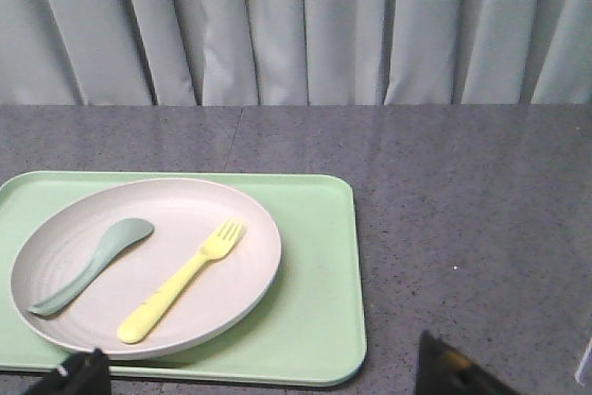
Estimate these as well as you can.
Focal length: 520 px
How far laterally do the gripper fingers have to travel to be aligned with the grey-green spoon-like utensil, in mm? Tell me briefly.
144 mm to the left, roughly.
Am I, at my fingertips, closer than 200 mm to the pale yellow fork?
No
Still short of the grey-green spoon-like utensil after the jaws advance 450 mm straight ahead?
No
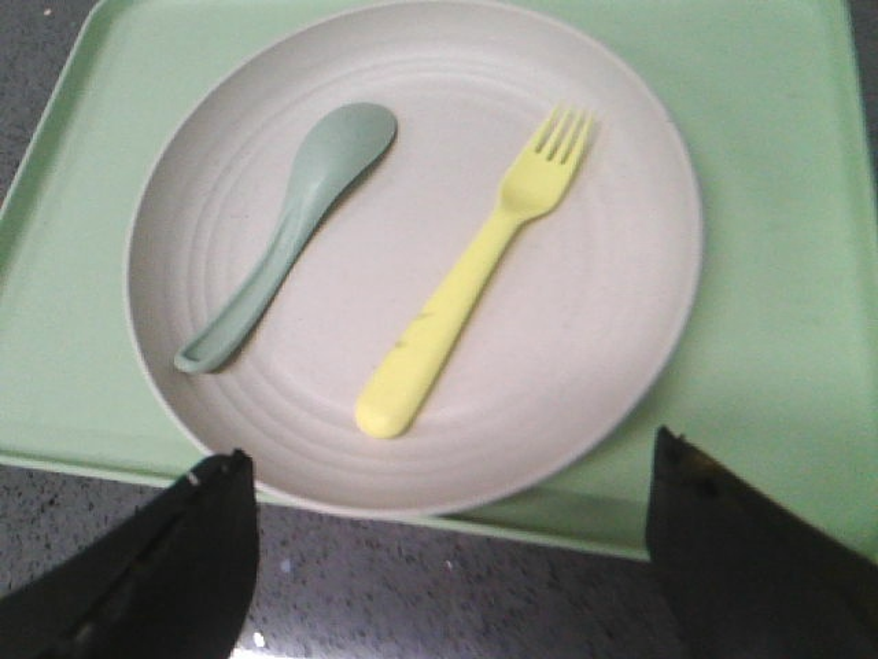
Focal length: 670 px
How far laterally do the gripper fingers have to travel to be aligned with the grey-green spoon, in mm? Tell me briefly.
66 mm to the left, roughly.
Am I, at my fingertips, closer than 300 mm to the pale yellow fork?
Yes
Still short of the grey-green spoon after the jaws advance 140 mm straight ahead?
Yes
